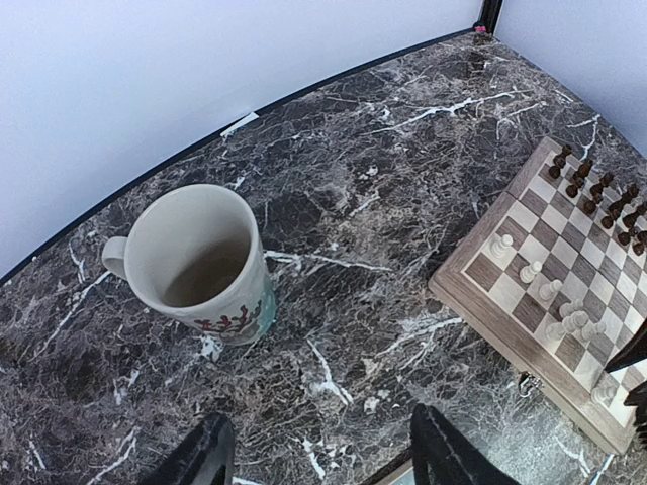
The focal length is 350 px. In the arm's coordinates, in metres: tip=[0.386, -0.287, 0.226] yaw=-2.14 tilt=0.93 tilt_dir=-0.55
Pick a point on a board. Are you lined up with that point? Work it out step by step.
Board: pixel (580, 253)
Where the gripper would land if lowered vertically: (330, 423)
Gap right in the picture: about 0.283 m
Gap up in the picture: about 0.140 m
Picture right, in the arm's axes = (cos(yaw), sin(yaw)) = (cos(-2.14), sin(-2.14)) = (-0.539, -0.842)
Picture up, in the arm's axes = (-sin(yaw), cos(yaw)) = (0.842, -0.539)
Move = gap right * picture right + gap up * picture up = 0.283 * (-0.539, -0.842) + 0.140 * (0.842, -0.539) = (-0.035, -0.314) m
New position = tip + move = (0.386, -0.287) + (-0.035, -0.314) = (0.351, -0.601) m
Length of the move = sqrt((-0.035)^2 + (-0.314)^2) = 0.316 m
Lined up (within 0.02 m)? 0.316 >= 0.02, so no
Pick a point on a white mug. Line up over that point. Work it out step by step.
White mug: pixel (189, 258)
Where the gripper would land if lowered vertically: (330, 423)
Gap right in the picture: about -0.115 m
Gap up in the picture: about 0.131 m
Picture right, in the arm's axes = (cos(yaw), sin(yaw)) = (cos(-2.14), sin(-2.14)) = (-0.539, -0.842)
Picture up, in the arm's axes = (-sin(yaw), cos(yaw)) = (0.842, -0.539)
Move = gap right * picture right + gap up * picture up = -0.115 * (-0.539, -0.842) + 0.131 * (0.842, -0.539) = (0.172, 0.026) m
New position = tip + move = (0.386, -0.287) + (0.172, 0.026) = (0.558, -0.261) m
Length of the move = sqrt(0.172^2 + 0.026^2) = 0.174 m
Lined up before moving (within 0.02 m)? 0.174 >= 0.02, so no
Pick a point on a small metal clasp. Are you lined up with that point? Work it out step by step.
Small metal clasp: pixel (529, 383)
Where the gripper would land if lowered vertically: (330, 423)
Gap right in the picture: about 0.195 m
Gap up in the picture: about 0.017 m
Picture right, in the arm's axes = (cos(yaw), sin(yaw)) = (cos(-2.14), sin(-2.14)) = (-0.539, -0.842)
Picture up, in the arm's axes = (-sin(yaw), cos(yaw)) = (0.842, -0.539)
Move = gap right * picture right + gap up * picture up = 0.195 * (-0.539, -0.842) + 0.017 * (0.842, -0.539) = (-0.091, -0.173) m
New position = tip + move = (0.386, -0.287) + (-0.091, -0.173) = (0.295, -0.460) m
Length of the move = sqrt((-0.091)^2 + (-0.173)^2) = 0.195 m
Lined up (within 0.02 m)? 0.195 >= 0.02, so no
